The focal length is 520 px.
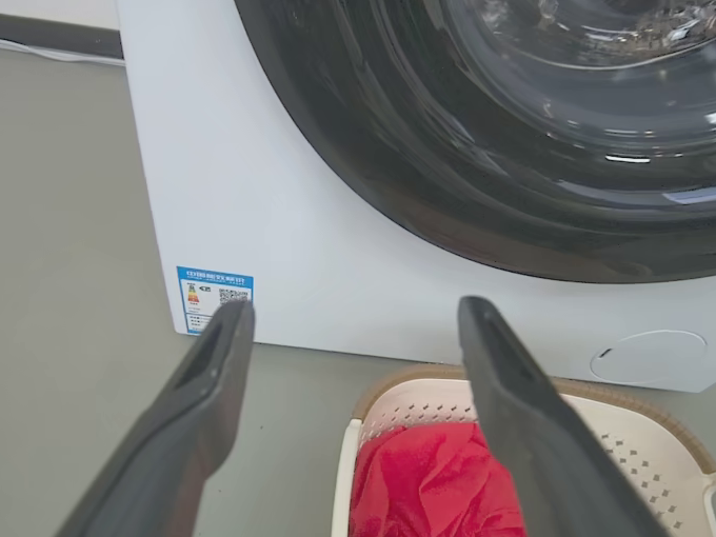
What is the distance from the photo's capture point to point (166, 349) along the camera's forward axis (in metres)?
0.56

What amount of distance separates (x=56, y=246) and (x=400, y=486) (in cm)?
49.6

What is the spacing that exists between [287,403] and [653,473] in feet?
1.16

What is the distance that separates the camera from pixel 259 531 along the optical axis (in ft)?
1.48

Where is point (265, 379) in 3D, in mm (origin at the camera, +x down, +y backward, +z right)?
(118, -548, -98)

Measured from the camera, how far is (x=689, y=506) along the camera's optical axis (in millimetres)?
433

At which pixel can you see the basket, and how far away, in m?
[639,416], 0.462 m

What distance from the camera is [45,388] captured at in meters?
0.51

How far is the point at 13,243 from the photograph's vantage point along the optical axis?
62.0cm

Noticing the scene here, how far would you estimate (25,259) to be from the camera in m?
0.61

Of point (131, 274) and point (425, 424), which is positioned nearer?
point (425, 424)

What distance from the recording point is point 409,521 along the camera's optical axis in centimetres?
40.5

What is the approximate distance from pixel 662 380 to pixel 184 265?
1.811ft

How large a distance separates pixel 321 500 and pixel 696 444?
33.5 centimetres

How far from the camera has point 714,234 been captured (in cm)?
37.9

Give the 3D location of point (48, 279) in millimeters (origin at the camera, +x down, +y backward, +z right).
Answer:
(13, -595, -356)
